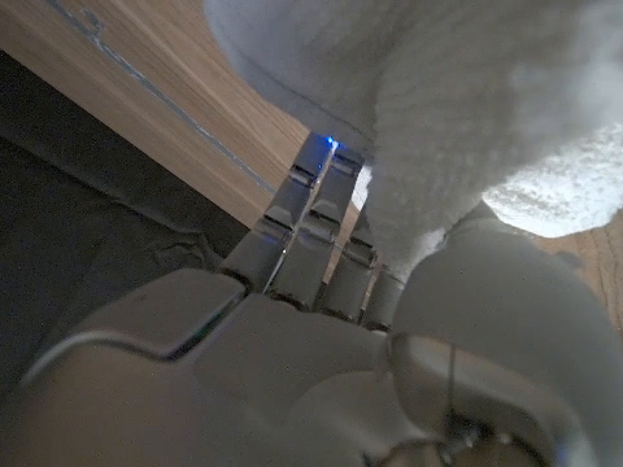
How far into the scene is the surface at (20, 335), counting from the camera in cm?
43.8 cm
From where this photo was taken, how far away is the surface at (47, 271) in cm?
45.8 cm
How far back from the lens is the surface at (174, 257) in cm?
54.2 cm
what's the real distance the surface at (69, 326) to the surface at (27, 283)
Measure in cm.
7.1 cm
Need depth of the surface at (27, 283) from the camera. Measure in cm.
44.7 cm
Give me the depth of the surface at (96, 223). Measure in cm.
49.2 cm
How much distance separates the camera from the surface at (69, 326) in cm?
46.4 cm
